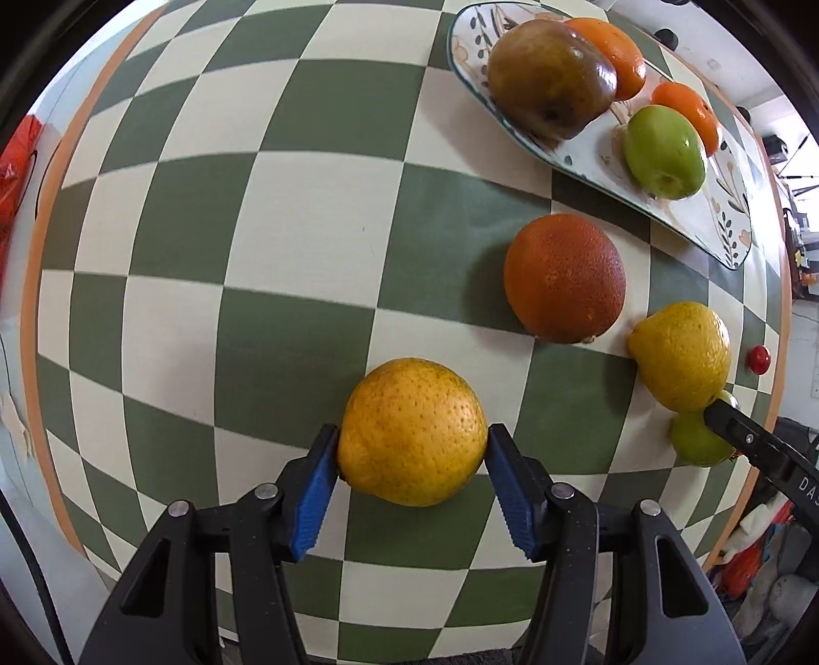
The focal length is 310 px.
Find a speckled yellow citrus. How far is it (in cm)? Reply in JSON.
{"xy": [413, 425], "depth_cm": 8.7}
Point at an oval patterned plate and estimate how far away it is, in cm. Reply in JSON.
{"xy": [598, 167], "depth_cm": 13.4}
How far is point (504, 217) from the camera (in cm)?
14.4
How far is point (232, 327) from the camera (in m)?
0.140
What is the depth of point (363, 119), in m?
0.134
